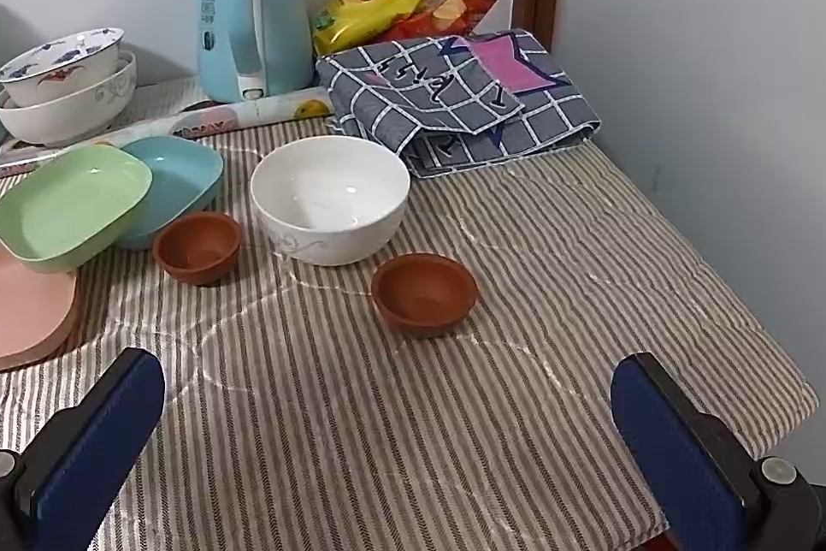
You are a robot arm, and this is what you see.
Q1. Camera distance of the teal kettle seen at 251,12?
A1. about 49.6cm

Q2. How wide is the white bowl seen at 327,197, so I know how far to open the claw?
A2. about 12.1cm

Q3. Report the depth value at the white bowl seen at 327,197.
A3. about 44.4cm

